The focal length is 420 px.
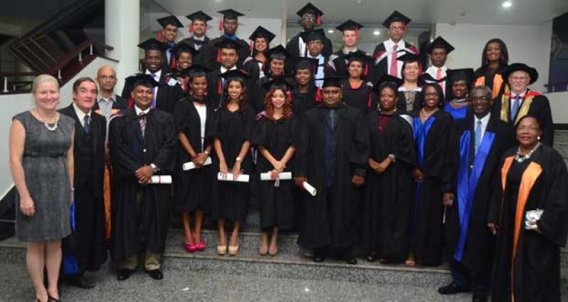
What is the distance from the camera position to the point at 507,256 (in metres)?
2.96

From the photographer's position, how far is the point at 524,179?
2.85 meters

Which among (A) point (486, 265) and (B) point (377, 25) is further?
(B) point (377, 25)

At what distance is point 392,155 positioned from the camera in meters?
3.60

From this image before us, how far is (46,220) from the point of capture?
9.14ft

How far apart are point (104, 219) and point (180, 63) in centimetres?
196

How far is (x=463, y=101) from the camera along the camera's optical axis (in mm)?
3707

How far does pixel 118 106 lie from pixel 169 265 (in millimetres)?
1483

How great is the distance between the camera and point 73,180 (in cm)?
307

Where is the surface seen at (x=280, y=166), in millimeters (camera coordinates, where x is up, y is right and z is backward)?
(-132, -28, -3643)

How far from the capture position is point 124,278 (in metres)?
3.53

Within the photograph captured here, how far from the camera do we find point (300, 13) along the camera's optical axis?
5207 millimetres

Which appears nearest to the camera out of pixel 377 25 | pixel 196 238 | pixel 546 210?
pixel 546 210

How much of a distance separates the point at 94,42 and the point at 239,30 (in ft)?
16.2

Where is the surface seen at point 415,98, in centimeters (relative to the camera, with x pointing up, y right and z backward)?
(48, 120, -387)

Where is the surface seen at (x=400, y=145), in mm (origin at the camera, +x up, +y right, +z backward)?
(45, 986, -3578)

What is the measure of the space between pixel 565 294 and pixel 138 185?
3629mm

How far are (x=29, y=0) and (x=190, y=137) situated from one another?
7.69 meters

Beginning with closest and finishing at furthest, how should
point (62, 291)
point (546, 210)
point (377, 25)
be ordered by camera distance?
point (546, 210) < point (62, 291) < point (377, 25)

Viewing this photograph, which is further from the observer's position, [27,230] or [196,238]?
[196,238]

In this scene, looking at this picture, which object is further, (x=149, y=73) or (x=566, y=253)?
(x=149, y=73)

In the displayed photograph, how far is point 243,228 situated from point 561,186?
268cm

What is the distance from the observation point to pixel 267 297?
3291 millimetres
